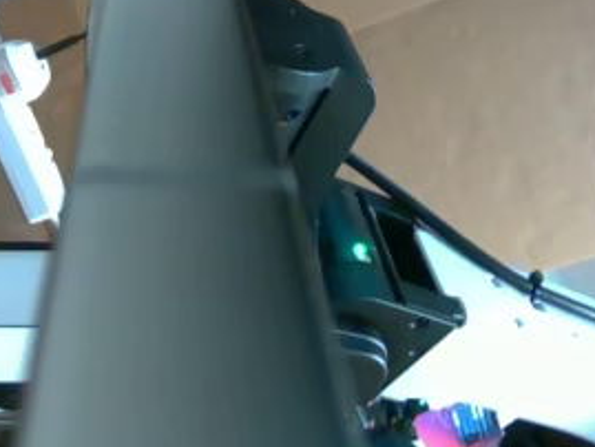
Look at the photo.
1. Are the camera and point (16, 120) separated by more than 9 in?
Yes
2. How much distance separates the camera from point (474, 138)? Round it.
Roughly 1.03 m
